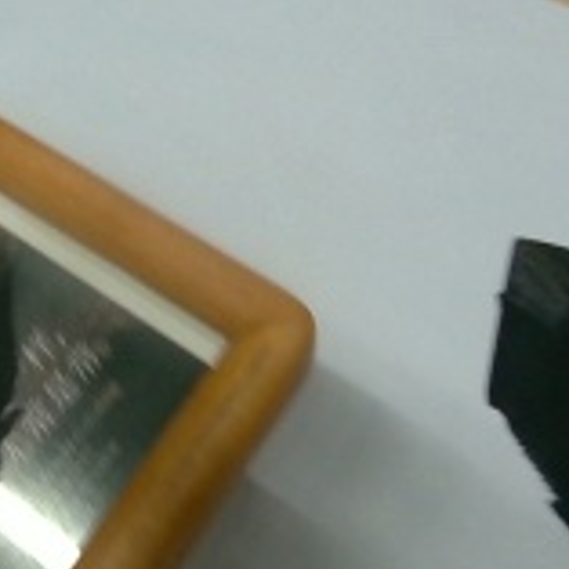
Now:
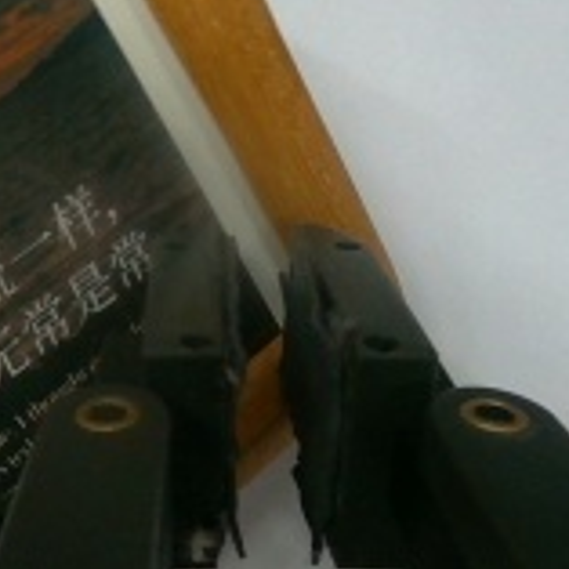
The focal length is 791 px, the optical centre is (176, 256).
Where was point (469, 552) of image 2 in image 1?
on the gripper
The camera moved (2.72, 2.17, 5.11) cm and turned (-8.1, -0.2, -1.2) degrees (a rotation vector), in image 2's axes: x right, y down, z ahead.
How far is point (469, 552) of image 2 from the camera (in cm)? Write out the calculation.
Same point in image 1: it moves with the camera, so can't triangulate
Depth by eye ≈ 5.8 cm
